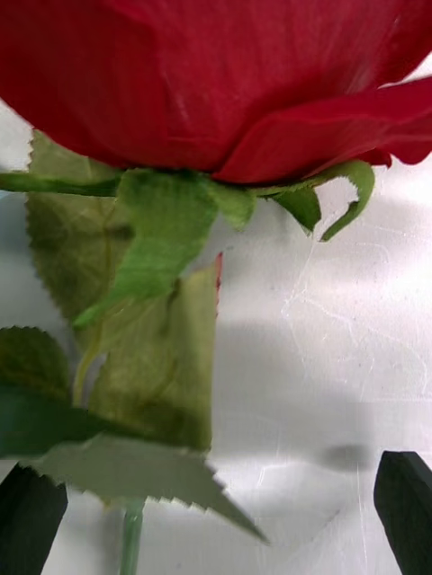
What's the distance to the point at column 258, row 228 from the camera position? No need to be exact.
97 mm.
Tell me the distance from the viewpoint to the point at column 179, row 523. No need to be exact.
107 mm.
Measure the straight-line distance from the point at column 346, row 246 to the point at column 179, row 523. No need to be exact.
96 mm.
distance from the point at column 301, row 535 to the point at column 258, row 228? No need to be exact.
96 mm.
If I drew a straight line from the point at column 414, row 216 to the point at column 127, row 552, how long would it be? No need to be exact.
131 mm.
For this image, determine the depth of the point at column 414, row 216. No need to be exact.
98 mm.
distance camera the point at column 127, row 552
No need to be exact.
108 mm.
